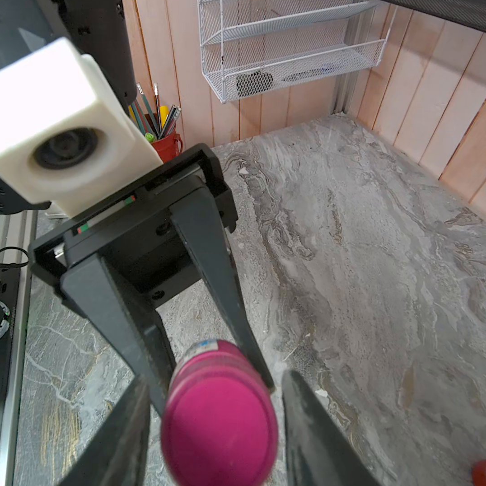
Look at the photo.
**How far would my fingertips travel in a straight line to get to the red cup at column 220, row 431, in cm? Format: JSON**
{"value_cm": 1.7}

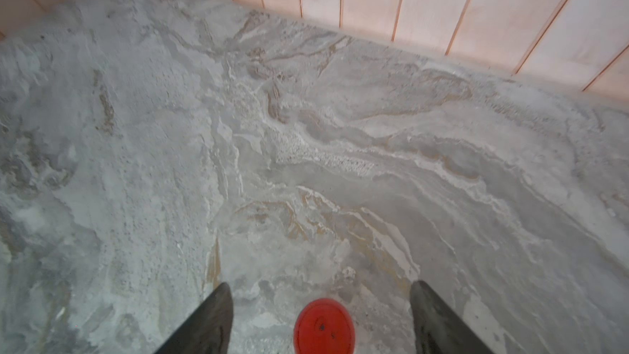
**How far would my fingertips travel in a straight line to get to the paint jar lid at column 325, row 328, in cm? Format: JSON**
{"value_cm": 4.8}

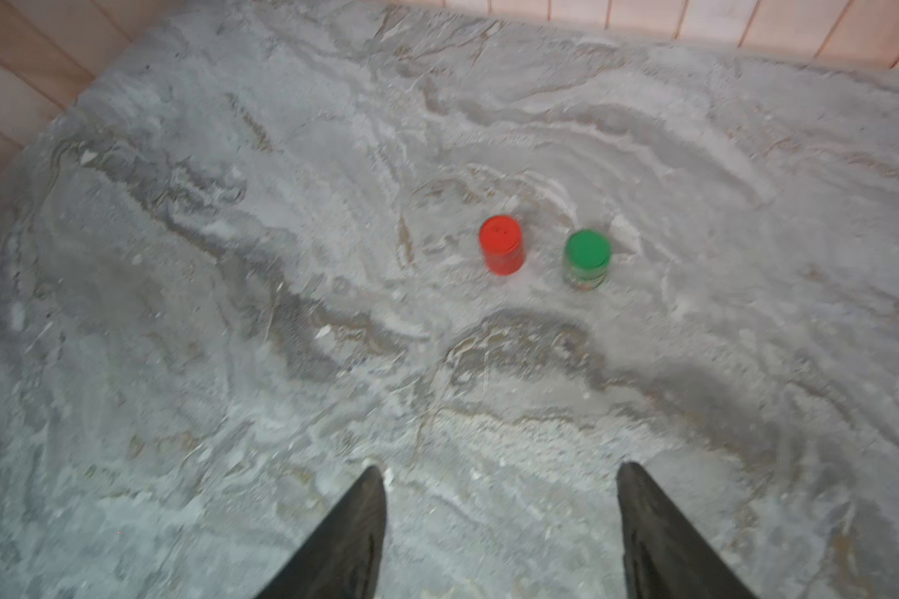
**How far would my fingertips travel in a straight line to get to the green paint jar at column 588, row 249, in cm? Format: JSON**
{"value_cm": 19.2}

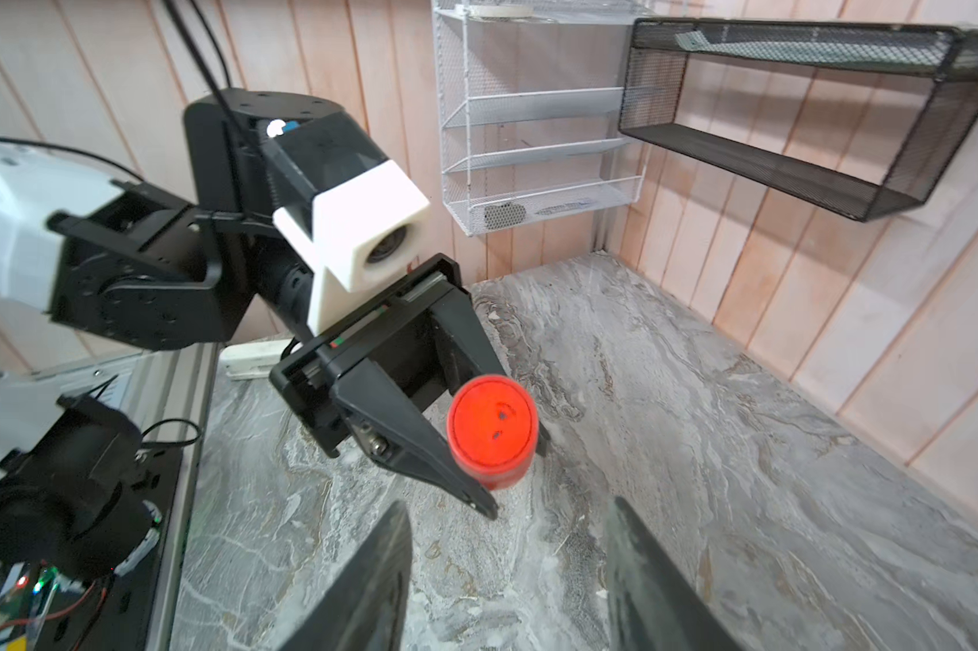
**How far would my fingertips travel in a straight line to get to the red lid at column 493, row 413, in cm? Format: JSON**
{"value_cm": 4.6}

